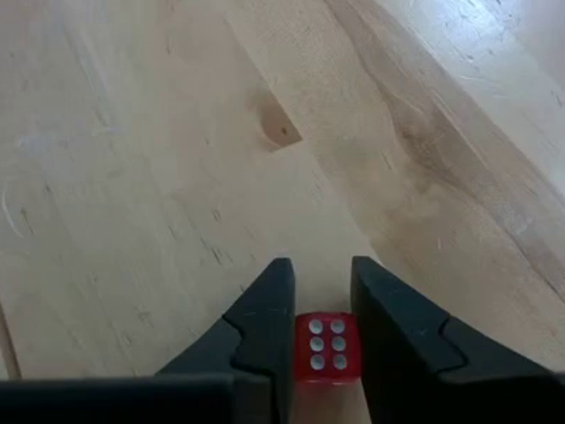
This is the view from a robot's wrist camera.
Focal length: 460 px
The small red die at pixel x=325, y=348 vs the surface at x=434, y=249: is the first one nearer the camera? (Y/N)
Y
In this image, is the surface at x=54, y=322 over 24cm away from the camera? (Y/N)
N
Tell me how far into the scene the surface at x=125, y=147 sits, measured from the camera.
Around 12.5cm
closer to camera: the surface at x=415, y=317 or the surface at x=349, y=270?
The surface at x=415, y=317
